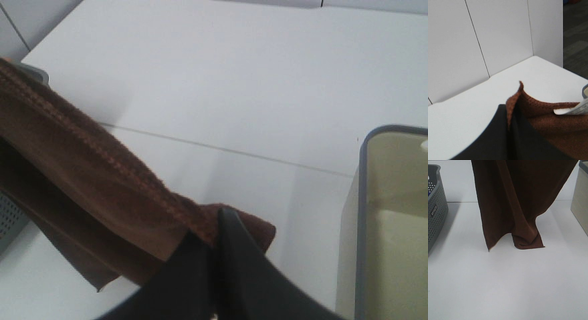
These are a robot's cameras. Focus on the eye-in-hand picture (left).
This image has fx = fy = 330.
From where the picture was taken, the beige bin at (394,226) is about 581 millimetres away.
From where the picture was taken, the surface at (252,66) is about 850 millimetres away.
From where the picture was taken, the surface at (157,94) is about 817 millimetres away.
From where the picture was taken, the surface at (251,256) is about 85 millimetres away.
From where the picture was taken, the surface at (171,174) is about 682 millimetres away.
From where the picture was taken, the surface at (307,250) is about 570 millimetres away.
